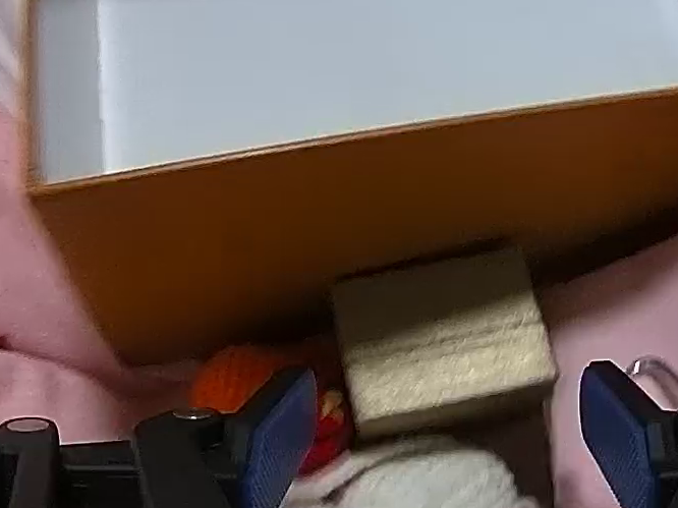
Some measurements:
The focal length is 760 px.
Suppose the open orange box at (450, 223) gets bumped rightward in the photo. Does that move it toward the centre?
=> no
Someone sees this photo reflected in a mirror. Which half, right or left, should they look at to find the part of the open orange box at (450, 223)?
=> left
